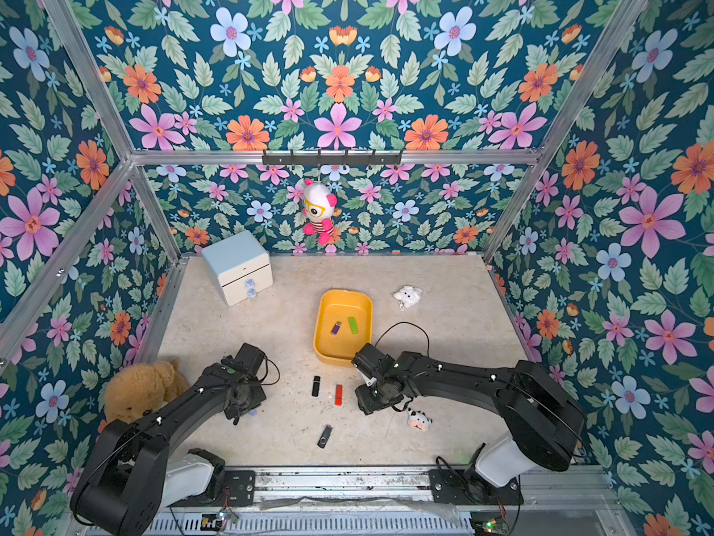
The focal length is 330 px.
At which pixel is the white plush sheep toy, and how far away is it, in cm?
(409, 297), 106.5 cm
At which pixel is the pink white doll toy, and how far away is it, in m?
(320, 202), 0.979 m
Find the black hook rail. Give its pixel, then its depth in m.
(292, 159), 0.936 m
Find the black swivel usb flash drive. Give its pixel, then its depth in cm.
(322, 441), 81.4 cm
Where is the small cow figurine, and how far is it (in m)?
(419, 421), 0.825 m
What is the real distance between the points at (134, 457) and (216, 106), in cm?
81.2
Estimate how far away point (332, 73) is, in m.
0.795
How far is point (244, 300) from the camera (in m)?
1.089
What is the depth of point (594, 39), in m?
0.749
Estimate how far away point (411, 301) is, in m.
1.057
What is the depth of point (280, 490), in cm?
76.5
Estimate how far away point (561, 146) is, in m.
0.906
